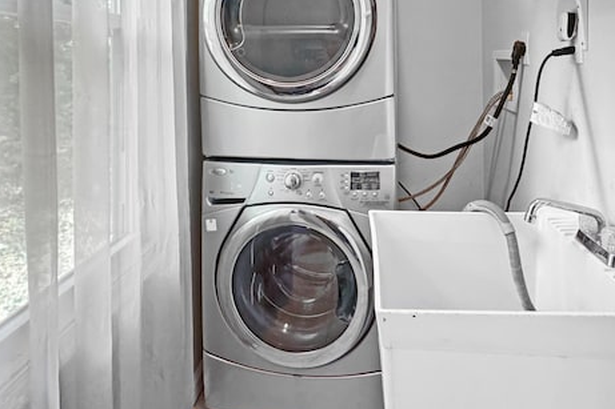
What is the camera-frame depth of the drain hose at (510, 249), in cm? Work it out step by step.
Edge pixels: (471, 201), (535, 310)
Actual span across the view: about 31.3 cm
Span in pixels = sqrt((535 - 471)^2 + (310 - 201)^2) = 126 px
Focal length: about 600 px
Depth = focal length * actual span / span in pixels = 600 * 31.3 / 126 = 149.0 cm
